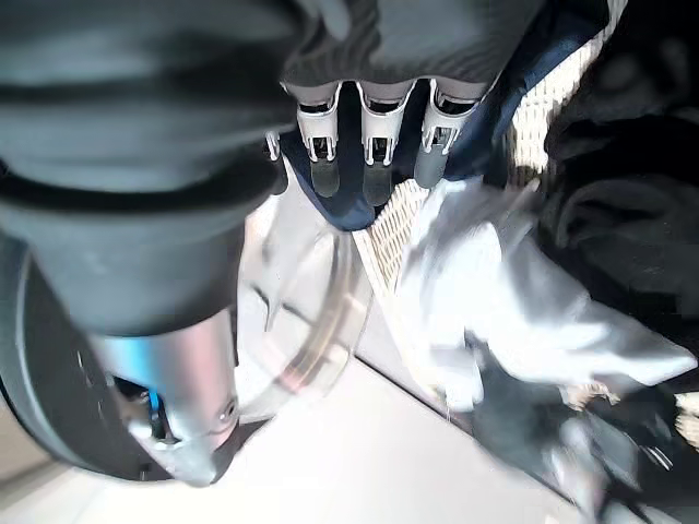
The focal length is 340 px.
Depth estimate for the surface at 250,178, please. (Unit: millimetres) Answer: It's about 66 mm away.
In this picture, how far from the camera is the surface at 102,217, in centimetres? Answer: I'd say 5.5 cm.
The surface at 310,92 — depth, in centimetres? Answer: Approximately 10.3 cm.
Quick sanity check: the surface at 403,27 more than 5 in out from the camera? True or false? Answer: False.
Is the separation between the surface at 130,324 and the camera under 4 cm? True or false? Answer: False.
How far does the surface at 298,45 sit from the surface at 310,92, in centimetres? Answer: Just about 5.0 cm.
